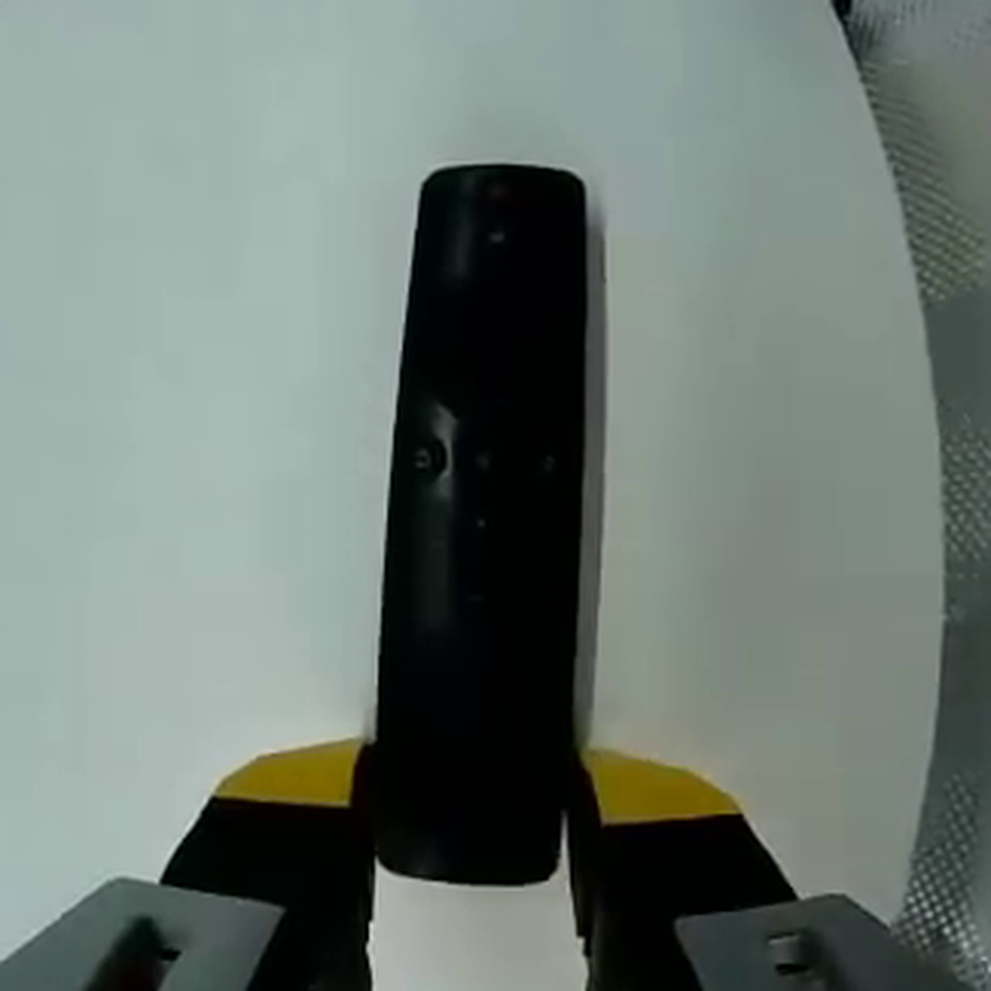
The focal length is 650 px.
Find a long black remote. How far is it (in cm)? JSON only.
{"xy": [474, 757], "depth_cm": 11.0}
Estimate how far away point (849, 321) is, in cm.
13.8
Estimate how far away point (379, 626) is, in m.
0.122
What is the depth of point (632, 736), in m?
0.123
